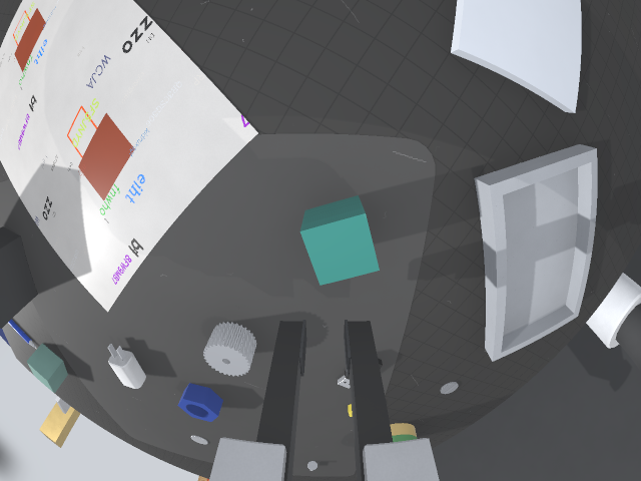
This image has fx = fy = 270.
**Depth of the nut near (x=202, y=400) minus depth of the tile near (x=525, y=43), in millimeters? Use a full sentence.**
Seen from the camera, the nut near (x=202, y=400) lies further off than the tile near (x=525, y=43) by about 117 millimeters.

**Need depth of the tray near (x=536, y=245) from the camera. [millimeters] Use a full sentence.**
In camera coordinates, the tray near (x=536, y=245) has a depth of 148 millimeters.

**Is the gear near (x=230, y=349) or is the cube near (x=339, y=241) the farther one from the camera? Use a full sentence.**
Seen from the camera, of the gear near (x=230, y=349) and the cube near (x=339, y=241) the further one is the gear.

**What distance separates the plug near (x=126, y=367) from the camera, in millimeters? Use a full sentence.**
Along the camera's viewing axis, the plug near (x=126, y=367) is 193 millimeters out.

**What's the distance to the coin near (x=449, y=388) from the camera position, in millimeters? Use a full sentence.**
From the lens, the coin near (x=449, y=388) is about 213 millimeters away.

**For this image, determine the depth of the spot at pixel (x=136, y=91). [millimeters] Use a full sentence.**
Relative to the camera, the spot at pixel (x=136, y=91) sits at a depth of 116 millimeters.

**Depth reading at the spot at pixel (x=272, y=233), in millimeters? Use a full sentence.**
The photo places the spot at pixel (x=272, y=233) at a depth of 152 millimeters.

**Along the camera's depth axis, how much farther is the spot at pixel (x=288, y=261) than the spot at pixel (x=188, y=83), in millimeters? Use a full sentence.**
The spot at pixel (x=288, y=261) sits deeper in the scene than the spot at pixel (x=188, y=83), by 43 millimeters.

